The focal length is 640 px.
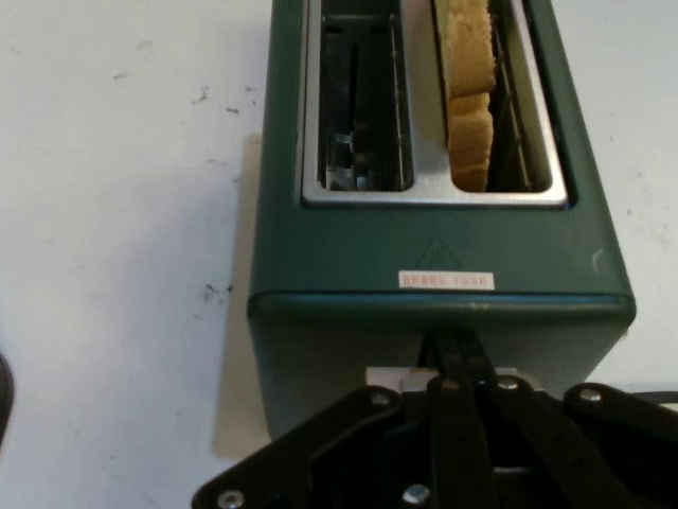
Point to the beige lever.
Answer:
(387,376)

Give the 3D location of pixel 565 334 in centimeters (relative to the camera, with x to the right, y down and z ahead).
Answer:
(7.3, 2.6, 20.8)

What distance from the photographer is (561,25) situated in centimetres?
50.3

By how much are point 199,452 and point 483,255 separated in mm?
196

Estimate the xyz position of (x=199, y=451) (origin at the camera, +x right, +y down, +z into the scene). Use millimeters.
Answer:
(-71, 100, 328)

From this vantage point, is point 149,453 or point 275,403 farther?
point 149,453

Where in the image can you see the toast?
[468, 97]

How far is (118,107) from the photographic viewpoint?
1.472 feet

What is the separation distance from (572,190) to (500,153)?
57 millimetres

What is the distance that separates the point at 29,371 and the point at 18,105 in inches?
7.92

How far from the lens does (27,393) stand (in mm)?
341

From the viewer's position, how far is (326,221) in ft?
0.70

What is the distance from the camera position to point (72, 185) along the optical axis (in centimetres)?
41.3

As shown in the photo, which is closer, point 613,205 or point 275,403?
point 275,403

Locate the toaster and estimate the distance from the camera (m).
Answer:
(435, 255), 0.207 m

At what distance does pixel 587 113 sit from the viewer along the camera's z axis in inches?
17.94

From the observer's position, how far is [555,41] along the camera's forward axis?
10.44 inches

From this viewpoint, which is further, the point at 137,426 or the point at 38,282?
the point at 38,282

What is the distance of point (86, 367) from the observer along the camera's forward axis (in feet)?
1.15

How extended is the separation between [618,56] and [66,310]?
0.42 m
